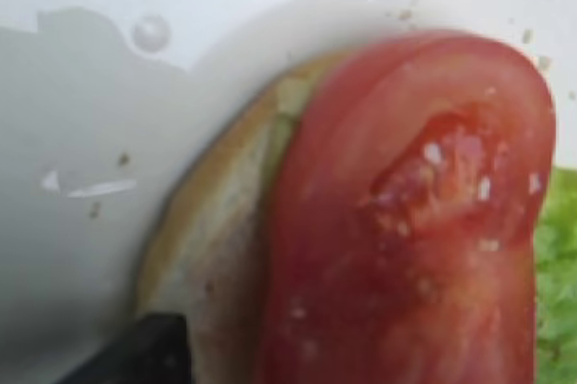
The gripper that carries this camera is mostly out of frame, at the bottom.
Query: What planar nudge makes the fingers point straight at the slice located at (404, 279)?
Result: 0.1 cm right; 0.4 cm up.
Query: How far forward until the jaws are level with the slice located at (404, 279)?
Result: 2.1 cm.
